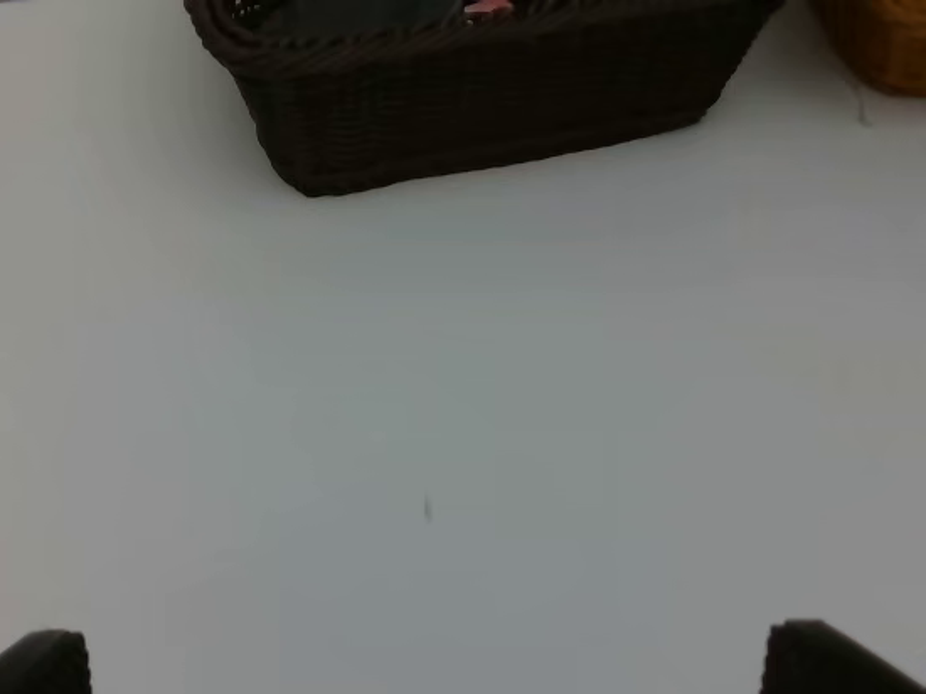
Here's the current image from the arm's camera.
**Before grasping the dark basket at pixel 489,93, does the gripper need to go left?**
no

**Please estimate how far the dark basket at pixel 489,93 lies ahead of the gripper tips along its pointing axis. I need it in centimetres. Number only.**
39.2

